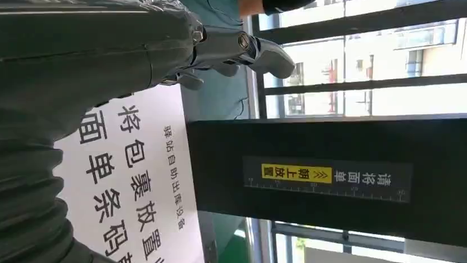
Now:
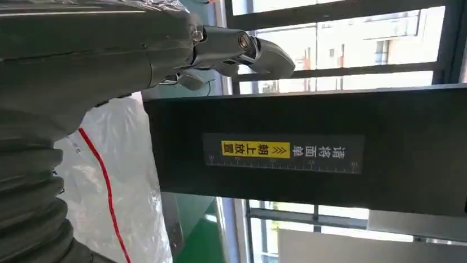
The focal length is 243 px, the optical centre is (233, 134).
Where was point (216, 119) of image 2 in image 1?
[256, 143]
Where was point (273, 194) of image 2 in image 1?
[313, 219]
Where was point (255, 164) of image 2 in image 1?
[295, 188]
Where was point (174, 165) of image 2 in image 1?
[213, 185]
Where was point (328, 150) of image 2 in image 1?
[372, 176]
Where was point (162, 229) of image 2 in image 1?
[198, 248]
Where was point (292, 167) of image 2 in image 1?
[334, 193]
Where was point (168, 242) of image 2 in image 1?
[204, 261]
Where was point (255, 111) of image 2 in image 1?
[296, 136]
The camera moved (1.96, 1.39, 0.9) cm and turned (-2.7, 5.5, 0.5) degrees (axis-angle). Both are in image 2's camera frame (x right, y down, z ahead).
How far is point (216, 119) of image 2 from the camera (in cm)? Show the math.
Match in image 1: (256, 143)
Lens distortion: small
Without the rotation = (256, 143) rotated by (2.7, -5.5, -0.5) degrees = (233, 131)
Disparity in x = 233 - 216 = 17 px
Pixels from centre = 233 - 233 = 0 px
Depth = (focal length * move right - pixels from centre * move ahead) / disparity = (243 * 1.96 - 0 * 0.9) / 17 = (476.28 - 0) / 17 = 476.28 / 17 = 28.0 cm
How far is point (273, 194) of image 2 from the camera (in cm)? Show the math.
Match in image 1: (313, 219)
Lens distortion: small
Without the rotation = (313, 219) rotated by (2.7, -5.5, -0.5) degrees = (288, 204)
Disparity in x = 288 - 273 = 15 px
Pixels from centre = 288 - 233 = 55 px
Depth = (focal length * move right - pixels from centre * move ahead) / disparity = (243 * 1.96 - 55 * 0.9) / 15 = (476.28 - 49.5) / 15 = 426.78 / 15 = 28.5 cm
